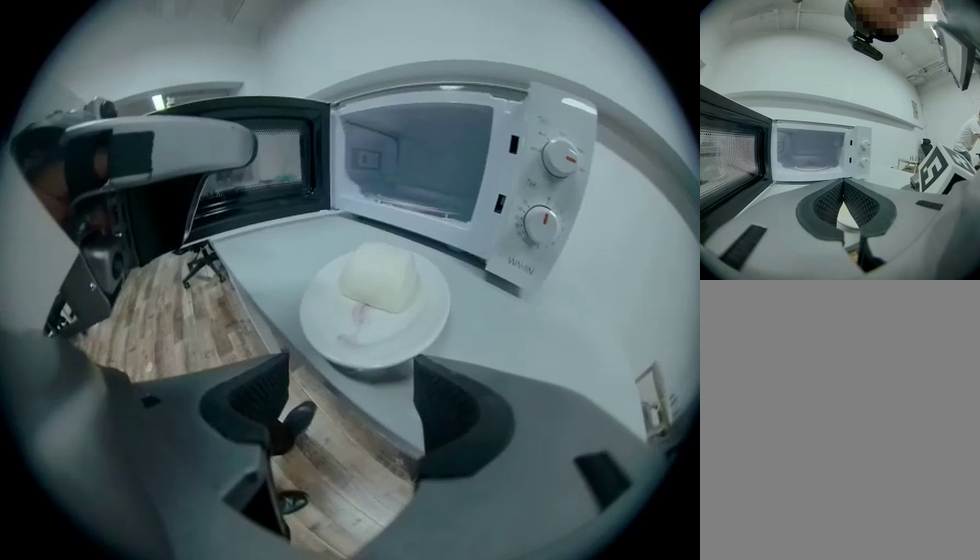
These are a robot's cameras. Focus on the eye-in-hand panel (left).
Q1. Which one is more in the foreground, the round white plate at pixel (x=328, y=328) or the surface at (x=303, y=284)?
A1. The round white plate at pixel (x=328, y=328).

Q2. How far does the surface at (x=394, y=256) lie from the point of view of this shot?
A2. About 5.0in.

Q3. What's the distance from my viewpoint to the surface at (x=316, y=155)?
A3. About 11.4in.

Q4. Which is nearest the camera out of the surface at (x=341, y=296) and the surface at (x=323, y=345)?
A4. The surface at (x=323, y=345).

